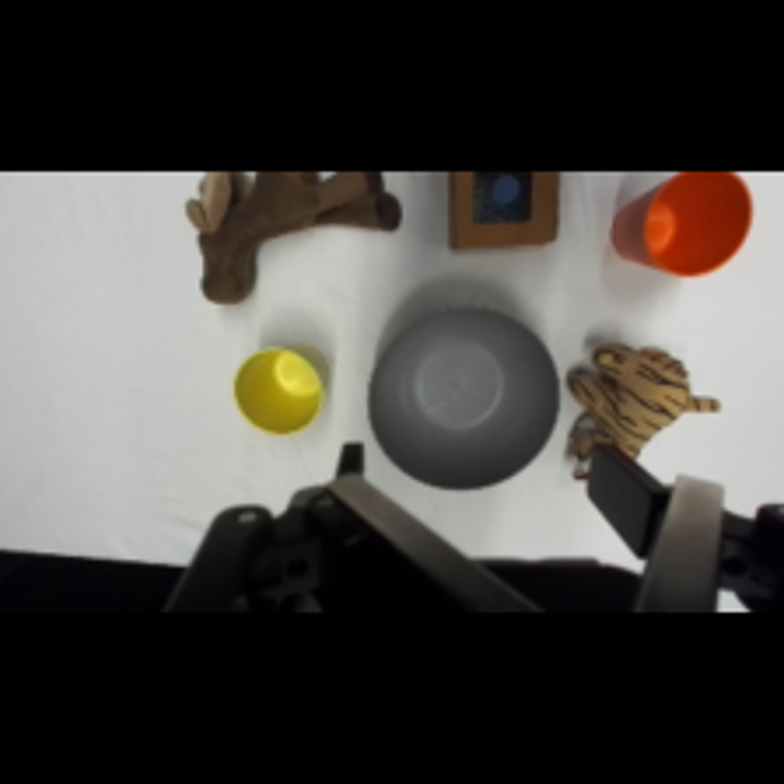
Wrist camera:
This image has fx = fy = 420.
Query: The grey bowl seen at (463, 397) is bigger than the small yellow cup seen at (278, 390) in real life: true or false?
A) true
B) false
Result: A) true
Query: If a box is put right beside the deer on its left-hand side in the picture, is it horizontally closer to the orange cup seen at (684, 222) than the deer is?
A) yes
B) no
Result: B) no
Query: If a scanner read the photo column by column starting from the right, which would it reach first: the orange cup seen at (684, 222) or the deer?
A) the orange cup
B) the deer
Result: A) the orange cup
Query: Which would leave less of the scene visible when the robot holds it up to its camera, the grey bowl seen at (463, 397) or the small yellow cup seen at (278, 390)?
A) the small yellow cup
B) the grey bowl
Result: B) the grey bowl
